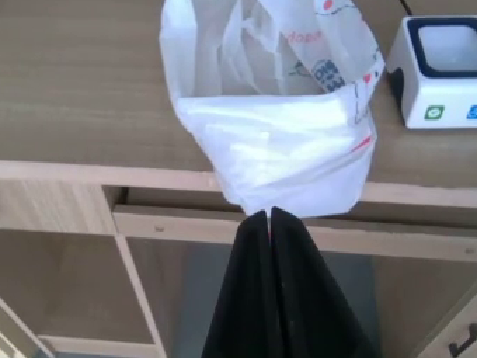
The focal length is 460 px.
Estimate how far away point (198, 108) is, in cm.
38.1
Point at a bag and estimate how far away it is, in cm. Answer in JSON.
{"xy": [274, 62], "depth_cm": 51.9}
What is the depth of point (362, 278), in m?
1.126
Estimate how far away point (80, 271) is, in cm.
102.0
